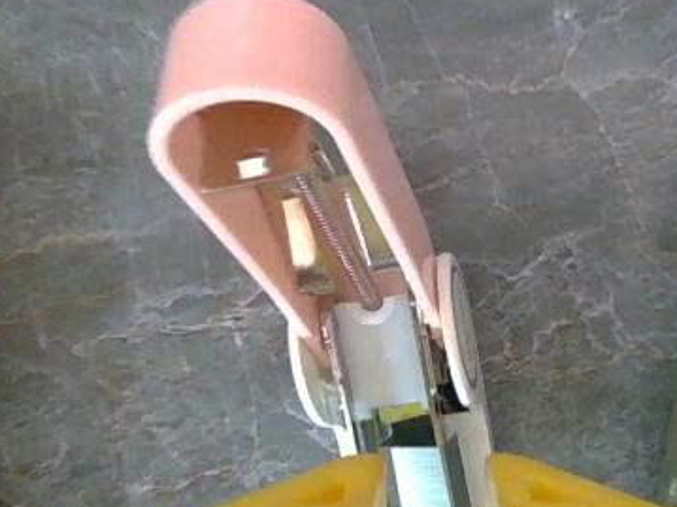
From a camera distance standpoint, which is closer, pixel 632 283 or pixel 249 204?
pixel 249 204

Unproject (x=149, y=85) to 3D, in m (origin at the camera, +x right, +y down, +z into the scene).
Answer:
(-0.038, -0.034, 0.153)

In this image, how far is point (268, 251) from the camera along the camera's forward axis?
10.3 centimetres

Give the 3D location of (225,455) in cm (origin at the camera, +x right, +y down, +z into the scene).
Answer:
(-2.2, 4.0, 15.2)

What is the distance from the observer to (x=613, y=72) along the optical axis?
0.129 m

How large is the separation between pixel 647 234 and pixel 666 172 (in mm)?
12

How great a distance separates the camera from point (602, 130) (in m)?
0.130

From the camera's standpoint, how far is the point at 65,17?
0.518 ft

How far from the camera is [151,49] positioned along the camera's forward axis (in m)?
0.153

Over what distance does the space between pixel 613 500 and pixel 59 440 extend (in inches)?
4.79

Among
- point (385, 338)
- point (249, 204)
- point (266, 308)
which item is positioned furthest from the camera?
point (266, 308)

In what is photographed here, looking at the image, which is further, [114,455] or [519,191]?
[114,455]

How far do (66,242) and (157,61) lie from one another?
42 mm

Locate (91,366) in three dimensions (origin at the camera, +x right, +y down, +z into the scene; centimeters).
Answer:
(-5.0, 2.3, 15.9)

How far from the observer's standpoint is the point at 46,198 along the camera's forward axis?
0.160 meters

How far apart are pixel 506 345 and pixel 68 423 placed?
0.091 meters

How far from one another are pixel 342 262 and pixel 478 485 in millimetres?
48

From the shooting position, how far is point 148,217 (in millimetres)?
154

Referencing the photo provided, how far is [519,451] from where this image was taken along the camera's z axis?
5.36 inches

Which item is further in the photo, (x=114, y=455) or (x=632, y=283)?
(x=114, y=455)

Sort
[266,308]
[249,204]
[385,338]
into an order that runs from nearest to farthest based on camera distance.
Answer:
1. [249,204]
2. [385,338]
3. [266,308]

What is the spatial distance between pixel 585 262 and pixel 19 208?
116 millimetres

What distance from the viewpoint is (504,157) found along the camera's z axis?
0.135 metres
